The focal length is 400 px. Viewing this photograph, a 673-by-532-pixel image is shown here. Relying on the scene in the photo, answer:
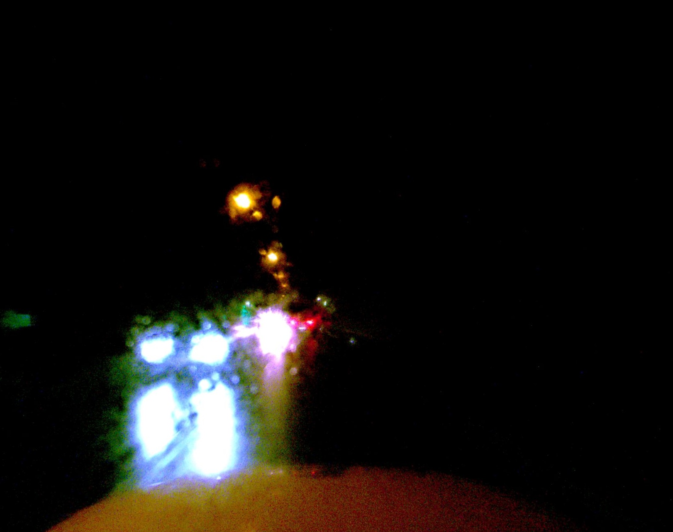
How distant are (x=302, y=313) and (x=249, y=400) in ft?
70.5

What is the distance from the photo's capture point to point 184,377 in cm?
1191

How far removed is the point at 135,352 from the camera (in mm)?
14346

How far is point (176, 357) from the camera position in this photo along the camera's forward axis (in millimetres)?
11928

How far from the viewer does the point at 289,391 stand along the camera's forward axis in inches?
315

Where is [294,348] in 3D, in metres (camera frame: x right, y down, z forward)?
(-3.07, 5.85, 28.28)

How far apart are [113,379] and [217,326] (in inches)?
140

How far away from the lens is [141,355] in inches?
571

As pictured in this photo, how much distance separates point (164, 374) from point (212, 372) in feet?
4.79

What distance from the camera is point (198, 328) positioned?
12201 millimetres

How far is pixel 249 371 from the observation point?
34.6 feet

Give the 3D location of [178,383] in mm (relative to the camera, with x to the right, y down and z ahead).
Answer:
(-4874, 3534, 11726)

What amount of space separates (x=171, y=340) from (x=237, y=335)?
2010mm

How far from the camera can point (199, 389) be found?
1183cm

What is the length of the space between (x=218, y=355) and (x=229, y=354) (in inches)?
13.6

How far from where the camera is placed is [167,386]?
1142 cm

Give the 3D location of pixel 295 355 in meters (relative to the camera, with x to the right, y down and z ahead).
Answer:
(-3.04, 6.30, 28.20)
